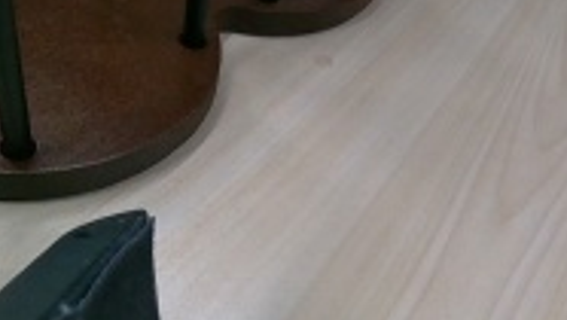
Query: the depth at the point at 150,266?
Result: 10.0 centimetres, roughly.
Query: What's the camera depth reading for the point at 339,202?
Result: 19.4 centimetres, roughly.
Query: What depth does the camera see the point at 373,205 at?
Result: About 19.5 centimetres.
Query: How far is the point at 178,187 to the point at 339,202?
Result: I get 4.6 centimetres.
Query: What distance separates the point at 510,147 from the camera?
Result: Somewhere near 22.5 centimetres.
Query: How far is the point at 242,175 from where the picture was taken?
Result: Roughly 19.4 centimetres.
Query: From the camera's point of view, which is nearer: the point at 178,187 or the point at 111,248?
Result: Should be the point at 111,248.
